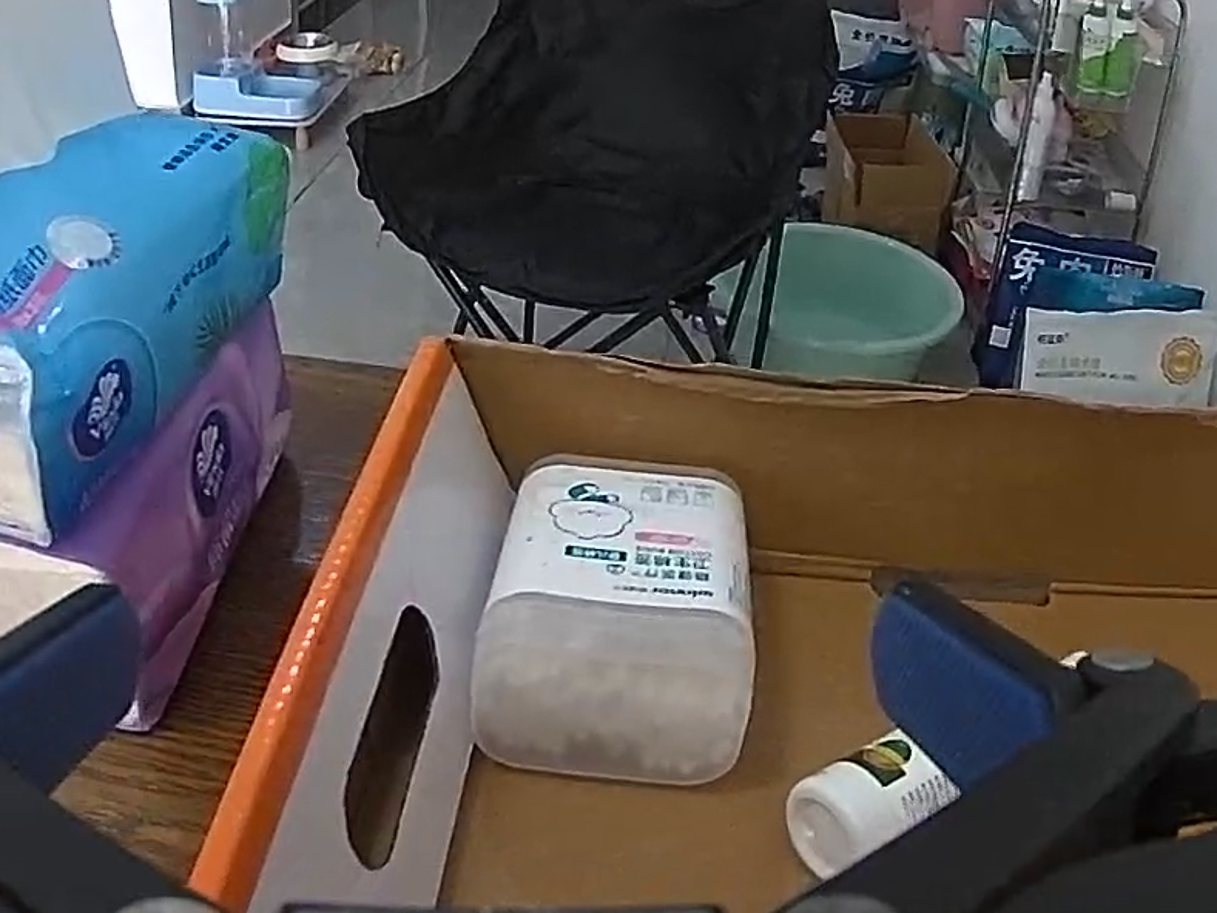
> What would you say the width of the white container at x=613, y=648 is in centimeters?
About 6.3 centimeters.
> Measure the white container at x=613, y=648 to the cardboard box at x=1196, y=537, straight line. Answer in centimeters.
About 19.6 centimeters.
> Please report the distance between the lens and the white container at x=613, y=648. Answer in centimeters.
About 26.0 centimeters.
> What's the z-distance of the cardboard box at x=1196, y=537 from the camera in centimeters?
About 30.9 centimeters.
